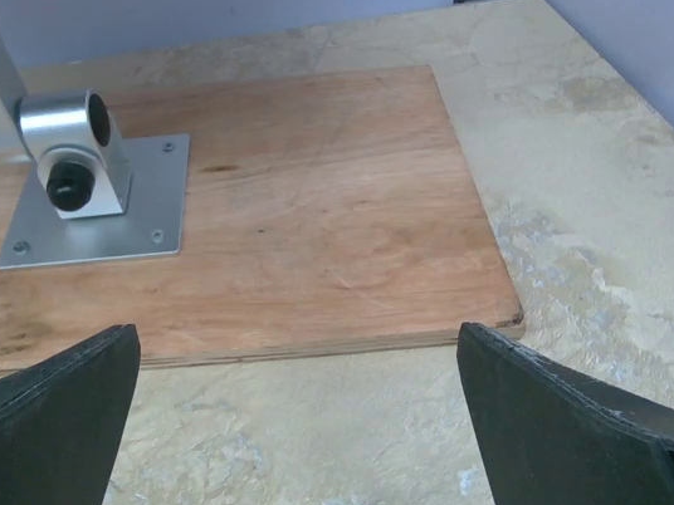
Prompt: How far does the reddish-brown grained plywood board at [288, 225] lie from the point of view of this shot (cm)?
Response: 30.3cm

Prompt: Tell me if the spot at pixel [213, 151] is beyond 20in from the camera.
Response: no

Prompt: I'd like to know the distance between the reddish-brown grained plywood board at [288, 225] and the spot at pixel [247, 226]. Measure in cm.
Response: 2.3cm

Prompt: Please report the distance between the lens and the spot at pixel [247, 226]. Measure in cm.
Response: 30.3cm

